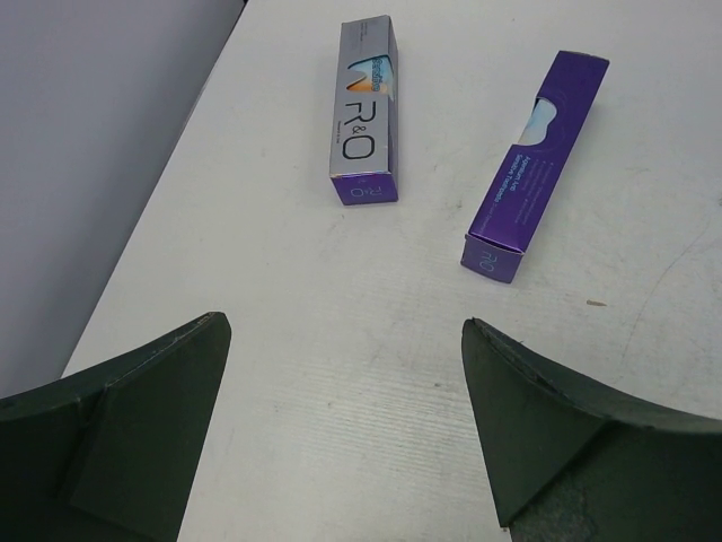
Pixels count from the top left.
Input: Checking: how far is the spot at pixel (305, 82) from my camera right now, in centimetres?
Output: 45.4 centimetres.
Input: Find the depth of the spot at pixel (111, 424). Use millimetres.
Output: 81 millimetres.
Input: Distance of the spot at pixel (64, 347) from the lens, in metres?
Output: 0.403 metres.
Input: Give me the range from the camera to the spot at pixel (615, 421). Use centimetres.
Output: 6.5 centimetres.
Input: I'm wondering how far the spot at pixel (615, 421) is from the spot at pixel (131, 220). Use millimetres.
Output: 486 millimetres.
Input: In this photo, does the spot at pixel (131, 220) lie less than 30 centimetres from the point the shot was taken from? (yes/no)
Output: No.
